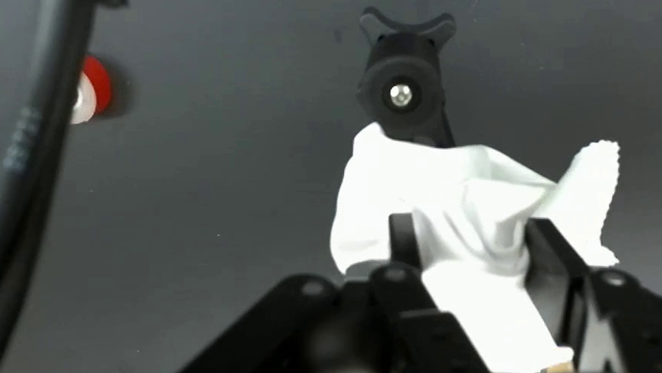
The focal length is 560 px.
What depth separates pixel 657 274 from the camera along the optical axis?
0.461 meters

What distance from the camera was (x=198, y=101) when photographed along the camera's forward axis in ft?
1.439

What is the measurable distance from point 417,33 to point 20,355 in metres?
0.598

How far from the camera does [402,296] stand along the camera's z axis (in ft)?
0.382

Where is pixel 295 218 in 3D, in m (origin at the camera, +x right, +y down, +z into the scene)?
(-0.030, 0.027, 0.479)

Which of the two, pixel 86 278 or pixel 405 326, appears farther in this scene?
pixel 86 278

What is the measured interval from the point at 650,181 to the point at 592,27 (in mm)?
136

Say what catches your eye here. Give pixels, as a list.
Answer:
- black cable [44, 103]

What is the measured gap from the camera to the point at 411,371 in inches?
3.48

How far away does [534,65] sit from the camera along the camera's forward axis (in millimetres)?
387

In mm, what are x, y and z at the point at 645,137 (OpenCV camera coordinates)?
(235, -37, 402)

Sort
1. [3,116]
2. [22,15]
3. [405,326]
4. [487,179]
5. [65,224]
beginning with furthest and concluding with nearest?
[65,224], [3,116], [22,15], [487,179], [405,326]

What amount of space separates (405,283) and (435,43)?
10.0cm

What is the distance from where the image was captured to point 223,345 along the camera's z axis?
0.101m

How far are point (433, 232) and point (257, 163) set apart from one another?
12.14 inches

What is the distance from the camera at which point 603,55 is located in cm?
37.8

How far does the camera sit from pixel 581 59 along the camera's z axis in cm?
38.1

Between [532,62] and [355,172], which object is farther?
[532,62]
